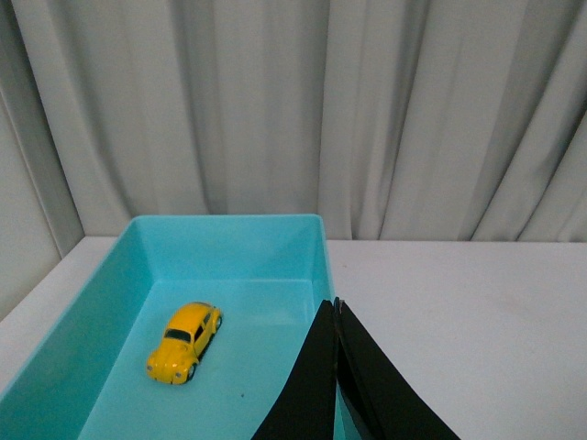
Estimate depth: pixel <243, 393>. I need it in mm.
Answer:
The camera is 358 millimetres from pixel <243, 393>.
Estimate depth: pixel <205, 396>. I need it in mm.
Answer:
The camera is 355 millimetres from pixel <205, 396>.
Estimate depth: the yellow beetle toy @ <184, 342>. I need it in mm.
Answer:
The camera is 367 millimetres from the yellow beetle toy @ <184, 342>.
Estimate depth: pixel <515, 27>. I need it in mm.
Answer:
The camera is 420 millimetres from pixel <515, 27>.
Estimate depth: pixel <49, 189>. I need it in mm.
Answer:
The camera is 521 millimetres from pixel <49, 189>.
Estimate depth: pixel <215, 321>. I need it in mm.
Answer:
The camera is 415 millimetres from pixel <215, 321>.
